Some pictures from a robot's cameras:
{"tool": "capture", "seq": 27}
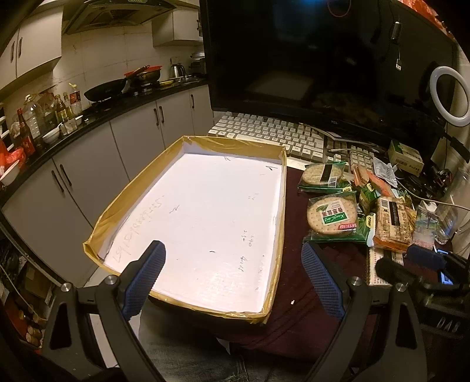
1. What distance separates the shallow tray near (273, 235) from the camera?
~227 millimeters
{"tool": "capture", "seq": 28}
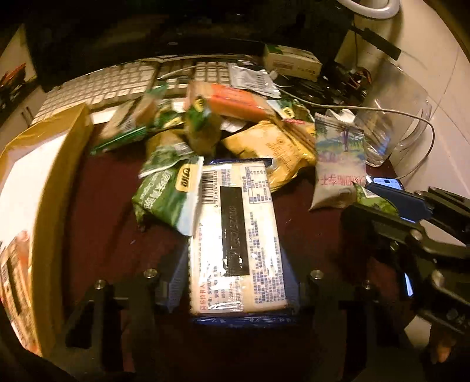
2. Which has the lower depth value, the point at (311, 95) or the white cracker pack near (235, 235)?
the white cracker pack near (235, 235)
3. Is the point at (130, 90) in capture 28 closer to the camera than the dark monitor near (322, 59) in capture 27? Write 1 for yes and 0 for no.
1
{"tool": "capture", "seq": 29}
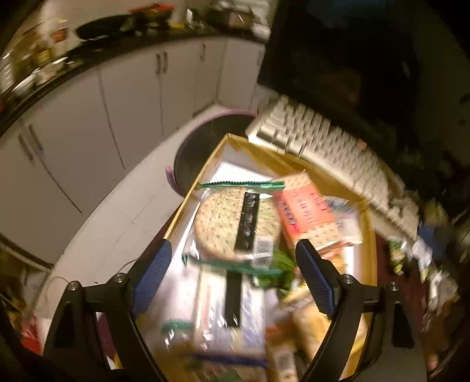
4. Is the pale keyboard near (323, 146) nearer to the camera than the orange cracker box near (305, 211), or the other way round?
the orange cracker box
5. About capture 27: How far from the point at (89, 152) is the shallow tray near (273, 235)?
~939 millimeters
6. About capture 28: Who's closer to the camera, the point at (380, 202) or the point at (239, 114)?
the point at (380, 202)
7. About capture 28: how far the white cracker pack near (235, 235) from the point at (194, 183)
~43 millimeters
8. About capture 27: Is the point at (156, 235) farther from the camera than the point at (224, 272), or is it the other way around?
the point at (156, 235)
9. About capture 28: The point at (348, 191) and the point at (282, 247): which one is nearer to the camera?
the point at (282, 247)
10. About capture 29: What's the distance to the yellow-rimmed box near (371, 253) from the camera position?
~169 millimeters
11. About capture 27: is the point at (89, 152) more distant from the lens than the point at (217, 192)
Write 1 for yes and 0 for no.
1
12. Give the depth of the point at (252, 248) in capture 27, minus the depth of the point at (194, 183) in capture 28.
96 millimeters
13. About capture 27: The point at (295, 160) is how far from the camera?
~365 millimeters
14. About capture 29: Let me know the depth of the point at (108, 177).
~841 millimeters
